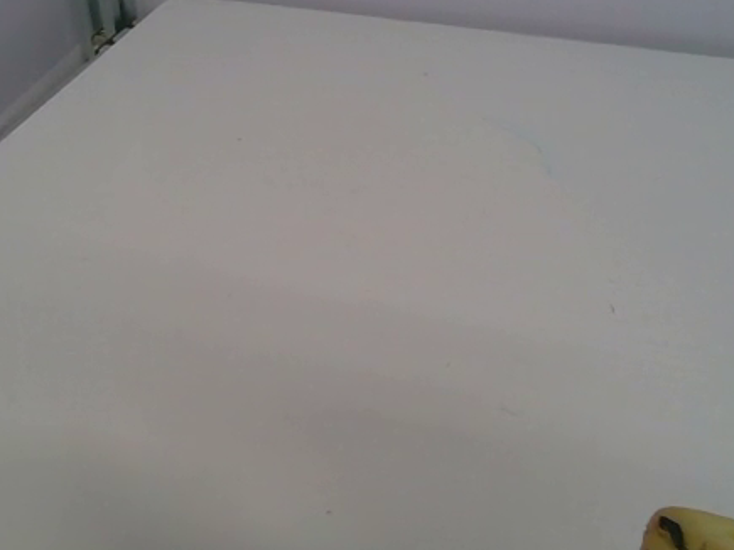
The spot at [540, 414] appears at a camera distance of 21.4 centimetres.
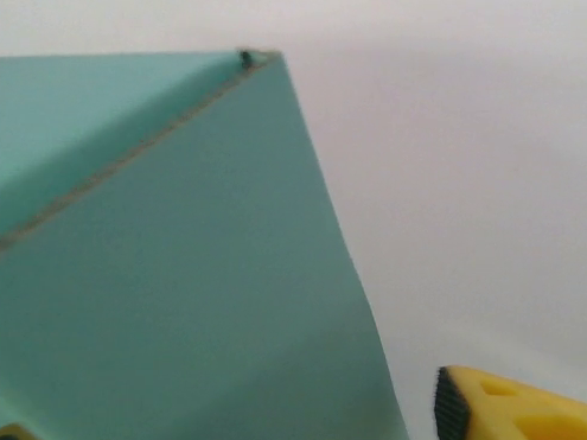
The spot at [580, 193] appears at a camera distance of 21.2 centimetres.
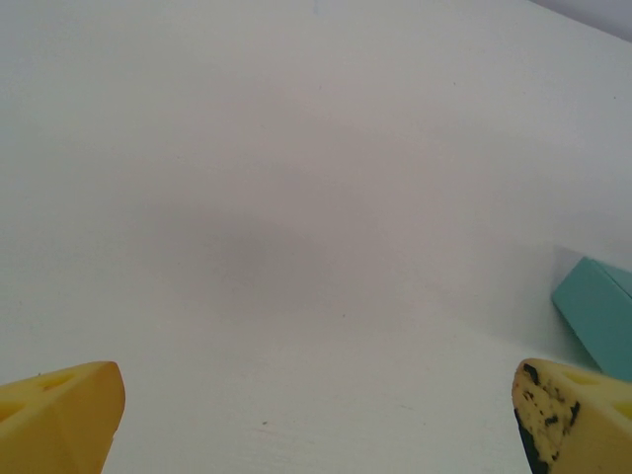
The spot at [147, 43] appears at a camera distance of 29.6 centimetres.
